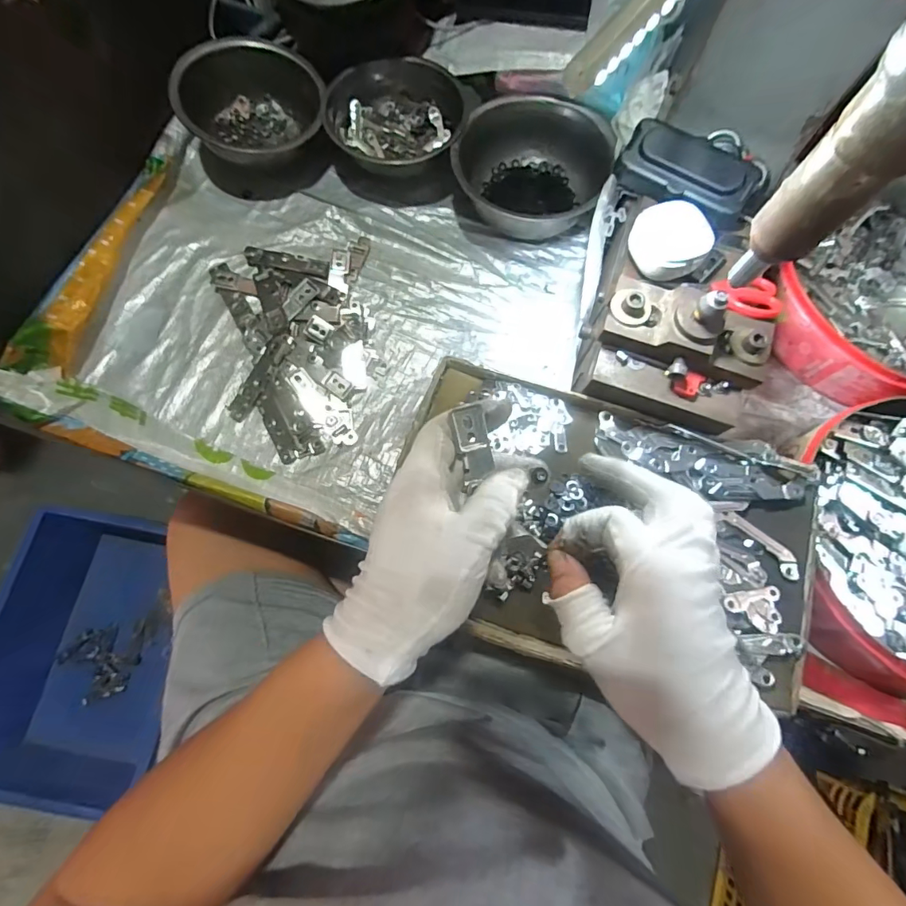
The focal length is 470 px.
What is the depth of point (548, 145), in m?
0.46
